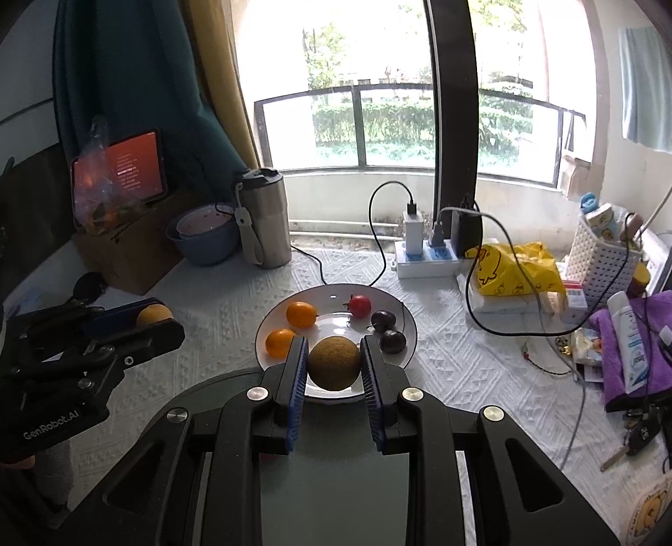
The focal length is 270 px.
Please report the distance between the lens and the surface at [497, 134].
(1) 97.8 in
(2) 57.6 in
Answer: 2
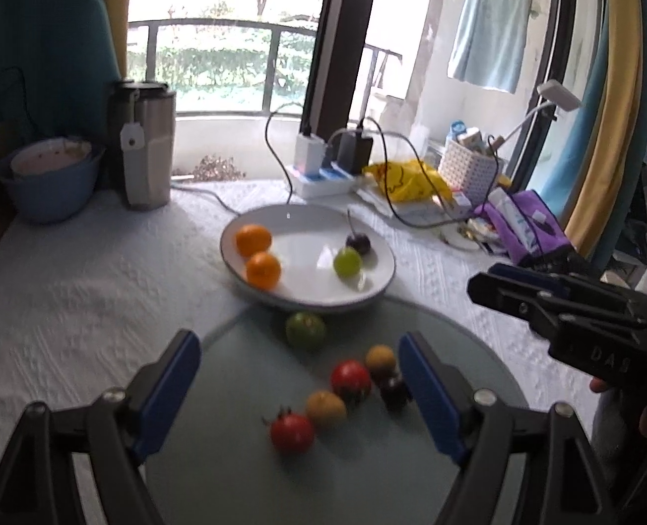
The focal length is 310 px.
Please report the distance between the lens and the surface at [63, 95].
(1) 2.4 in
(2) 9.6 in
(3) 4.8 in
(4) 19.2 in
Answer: 2
